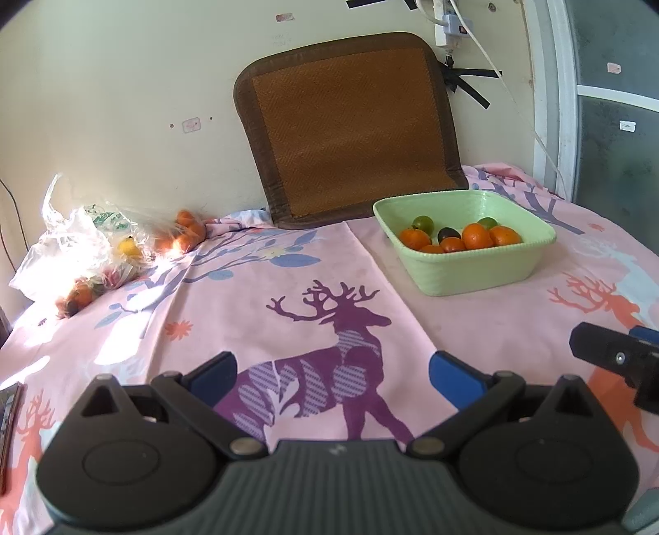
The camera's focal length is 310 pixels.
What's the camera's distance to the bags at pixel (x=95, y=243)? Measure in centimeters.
37.3 centimeters.
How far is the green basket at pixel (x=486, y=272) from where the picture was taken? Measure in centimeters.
24.8 centimeters.
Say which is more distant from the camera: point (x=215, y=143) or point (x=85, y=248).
Point (x=215, y=143).
